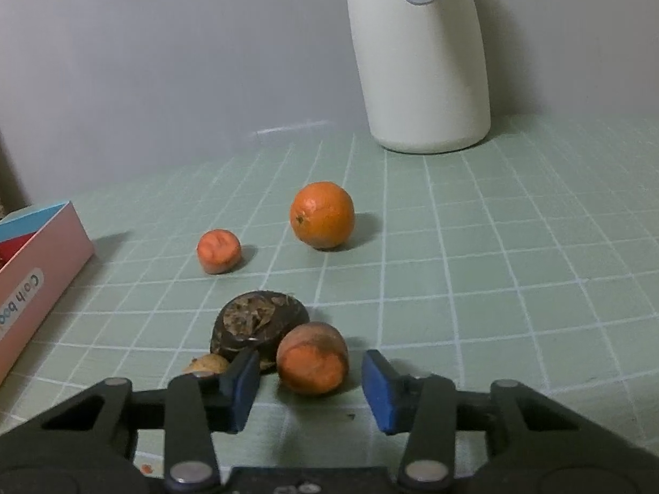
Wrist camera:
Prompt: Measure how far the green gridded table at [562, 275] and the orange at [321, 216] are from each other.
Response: 145 mm

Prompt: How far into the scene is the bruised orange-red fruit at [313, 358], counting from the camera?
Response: 152 mm

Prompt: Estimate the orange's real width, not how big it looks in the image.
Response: 40 mm

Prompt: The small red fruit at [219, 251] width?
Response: 31 mm

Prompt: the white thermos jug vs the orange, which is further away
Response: the white thermos jug

